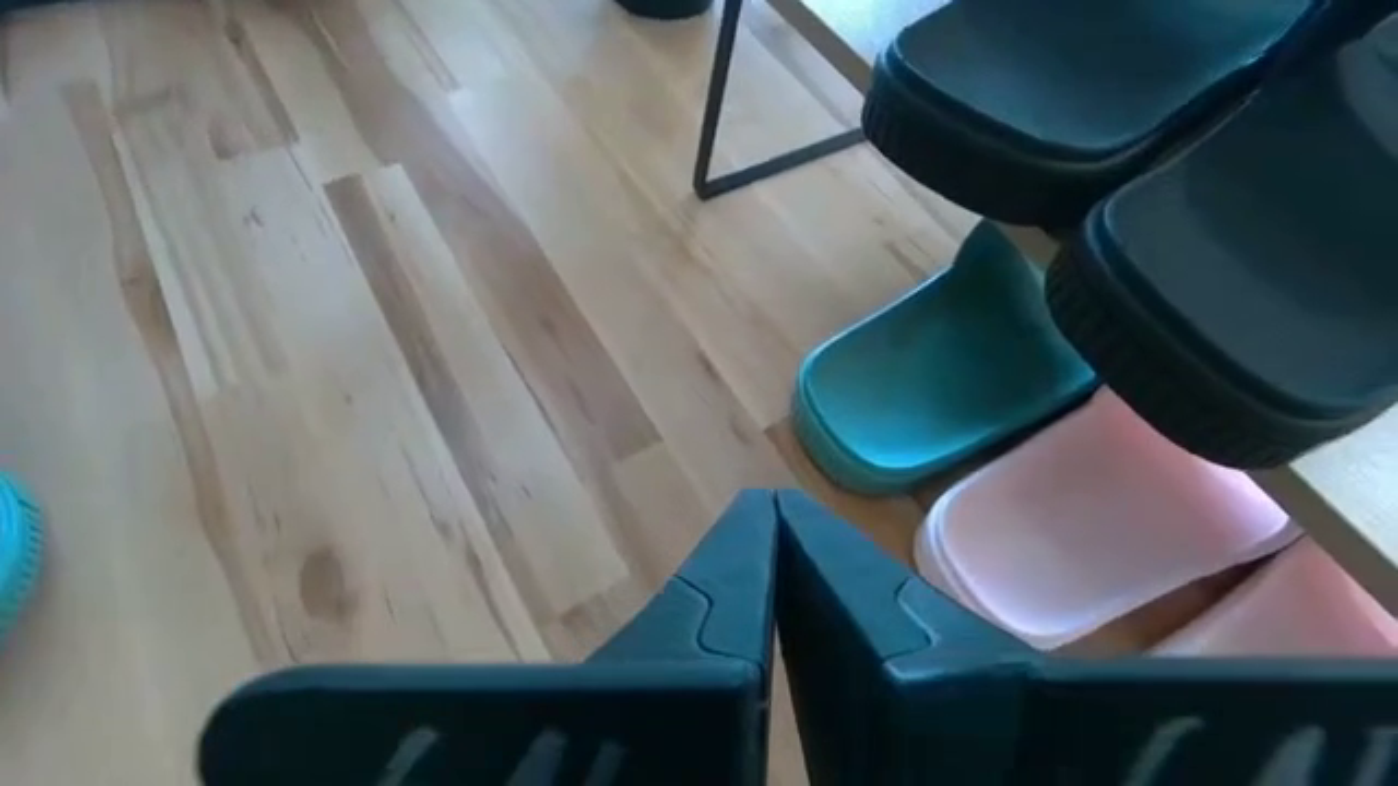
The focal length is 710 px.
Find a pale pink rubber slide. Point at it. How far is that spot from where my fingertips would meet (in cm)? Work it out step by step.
Where the fingertips would meet: at (781, 516), depth ≈ 10.9 cm
Pale pink rubber slide: at (1095, 520), depth ≈ 31.8 cm
Forward = object depth − fingertip depth = 31.8 − 10.9 = 20.9 cm
Right of the fingertips ≈ 16.3 cm
Down from the fingertips ≈ 3.8 cm
Straight-line distance = √(forward² + right² + down²) = √(20.9² + 16.3² + 3.8²) = 26.8 cm
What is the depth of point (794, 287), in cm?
40.1
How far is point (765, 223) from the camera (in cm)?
42.5
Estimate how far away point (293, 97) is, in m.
0.433
